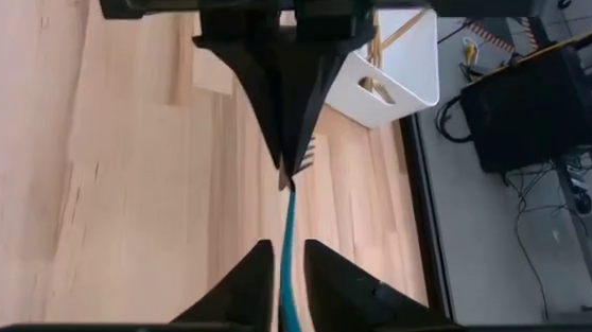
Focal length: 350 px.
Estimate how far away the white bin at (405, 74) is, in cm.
42.1
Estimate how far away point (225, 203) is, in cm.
30.7
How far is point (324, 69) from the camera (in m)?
0.150
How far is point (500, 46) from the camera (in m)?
2.782
